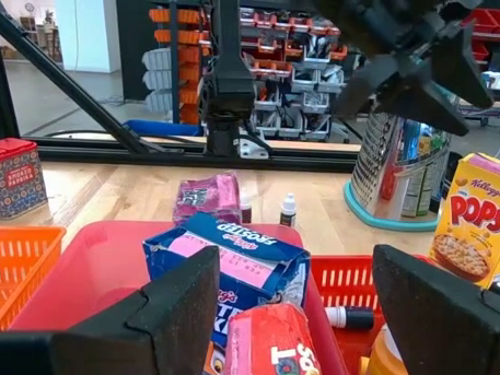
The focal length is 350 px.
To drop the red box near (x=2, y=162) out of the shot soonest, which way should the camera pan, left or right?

Right

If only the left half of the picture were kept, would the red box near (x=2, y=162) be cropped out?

No

